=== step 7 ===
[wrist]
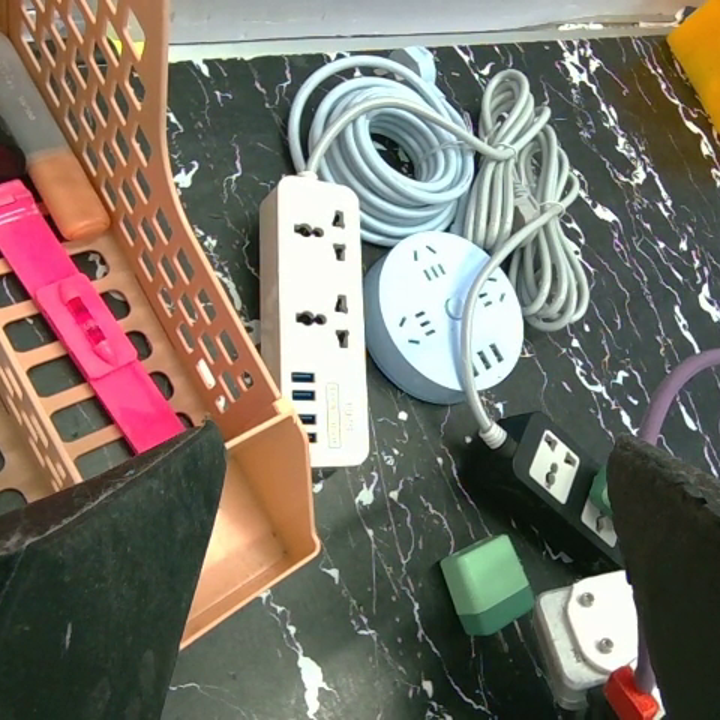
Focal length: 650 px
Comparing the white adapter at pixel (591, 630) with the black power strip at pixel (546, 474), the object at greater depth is the black power strip.
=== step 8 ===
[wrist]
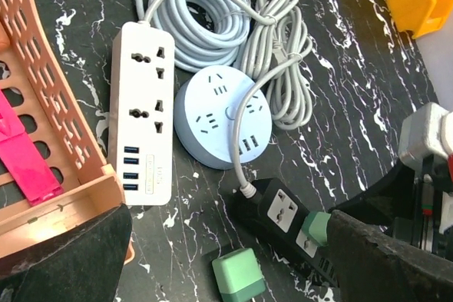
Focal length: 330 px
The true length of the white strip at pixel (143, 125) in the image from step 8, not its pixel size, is 158mm.
